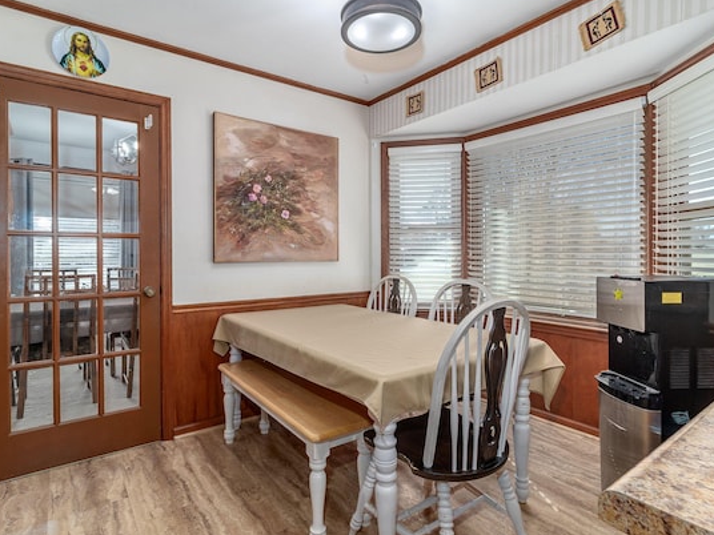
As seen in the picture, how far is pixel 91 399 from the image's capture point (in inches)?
94.7

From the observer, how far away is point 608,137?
8.81 ft

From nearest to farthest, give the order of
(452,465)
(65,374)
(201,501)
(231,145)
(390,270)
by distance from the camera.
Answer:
(452,465) < (201,501) < (65,374) < (231,145) < (390,270)

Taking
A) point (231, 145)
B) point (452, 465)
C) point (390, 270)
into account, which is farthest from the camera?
point (390, 270)

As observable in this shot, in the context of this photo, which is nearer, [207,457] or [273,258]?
[207,457]

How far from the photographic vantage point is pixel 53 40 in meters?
2.26

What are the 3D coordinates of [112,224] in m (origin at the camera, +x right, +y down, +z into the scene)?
(-1.47, -0.26, 2.47)

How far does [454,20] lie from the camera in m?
2.41

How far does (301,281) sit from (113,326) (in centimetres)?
132

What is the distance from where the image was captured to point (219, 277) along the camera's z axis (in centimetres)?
286

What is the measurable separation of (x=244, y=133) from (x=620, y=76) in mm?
2378

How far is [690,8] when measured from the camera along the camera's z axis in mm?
1873

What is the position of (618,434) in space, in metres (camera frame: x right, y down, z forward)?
(1.18, 0.75, 1.90)

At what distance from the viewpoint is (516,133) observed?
316 cm

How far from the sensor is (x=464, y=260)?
3552mm

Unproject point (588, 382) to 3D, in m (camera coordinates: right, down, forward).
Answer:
(1.49, 0.74, 2.72)

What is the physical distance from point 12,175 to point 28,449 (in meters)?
1.48

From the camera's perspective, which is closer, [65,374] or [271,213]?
[65,374]

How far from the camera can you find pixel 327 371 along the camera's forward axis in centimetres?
168

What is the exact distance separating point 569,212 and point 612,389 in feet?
4.42

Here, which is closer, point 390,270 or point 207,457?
point 207,457

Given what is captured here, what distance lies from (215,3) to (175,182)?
106 centimetres

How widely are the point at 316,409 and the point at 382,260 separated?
197 cm
